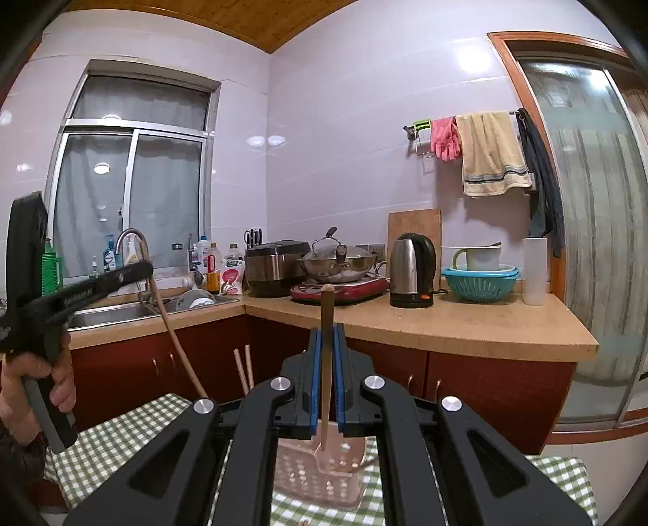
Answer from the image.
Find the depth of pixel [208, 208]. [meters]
1.423 m.
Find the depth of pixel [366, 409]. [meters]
0.071 m.
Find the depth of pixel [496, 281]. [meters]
0.623 m.
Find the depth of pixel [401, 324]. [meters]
0.593 m.
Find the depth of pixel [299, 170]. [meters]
1.502 m.
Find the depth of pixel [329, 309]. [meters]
0.112 m.
